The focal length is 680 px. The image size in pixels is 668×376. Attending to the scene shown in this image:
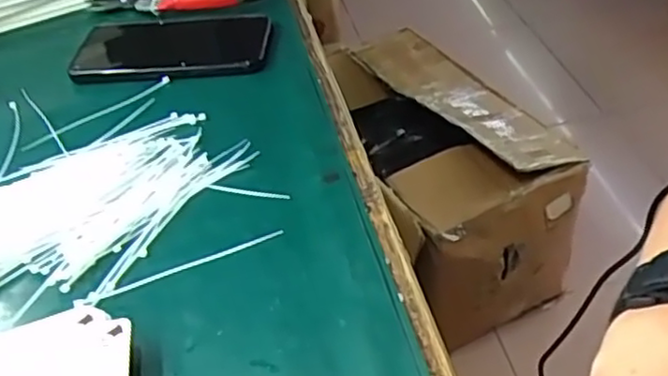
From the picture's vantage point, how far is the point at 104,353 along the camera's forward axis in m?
0.33

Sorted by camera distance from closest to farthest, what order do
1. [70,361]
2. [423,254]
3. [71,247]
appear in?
1. [70,361]
2. [71,247]
3. [423,254]

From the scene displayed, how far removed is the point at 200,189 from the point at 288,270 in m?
0.09

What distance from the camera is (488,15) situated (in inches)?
84.77

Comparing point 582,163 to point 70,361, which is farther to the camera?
point 582,163

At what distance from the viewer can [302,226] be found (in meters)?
0.40

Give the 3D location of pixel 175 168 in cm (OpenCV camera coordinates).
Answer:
(-10.3, -1.3, 44.7)

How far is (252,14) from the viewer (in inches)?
22.83

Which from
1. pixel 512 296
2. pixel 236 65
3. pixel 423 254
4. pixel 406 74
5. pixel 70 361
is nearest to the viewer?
pixel 70 361

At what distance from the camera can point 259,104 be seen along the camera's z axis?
1.612 feet

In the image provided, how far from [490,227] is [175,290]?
748 millimetres

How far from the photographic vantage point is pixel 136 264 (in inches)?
15.23

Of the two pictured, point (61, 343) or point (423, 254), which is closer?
point (61, 343)

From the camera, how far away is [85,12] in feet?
2.04

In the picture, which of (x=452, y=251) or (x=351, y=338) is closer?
(x=351, y=338)

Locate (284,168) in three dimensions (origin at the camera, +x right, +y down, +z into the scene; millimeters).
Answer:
(-32, -13, 438)

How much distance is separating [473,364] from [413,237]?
31.7cm

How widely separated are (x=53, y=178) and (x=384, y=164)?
103.6 centimetres

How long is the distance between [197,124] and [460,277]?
683mm

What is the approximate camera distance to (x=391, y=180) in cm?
110.5

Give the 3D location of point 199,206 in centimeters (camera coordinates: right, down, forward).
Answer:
(-8.3, 1.2, 42.1)

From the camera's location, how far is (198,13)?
59.0cm

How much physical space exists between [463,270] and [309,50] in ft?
2.00
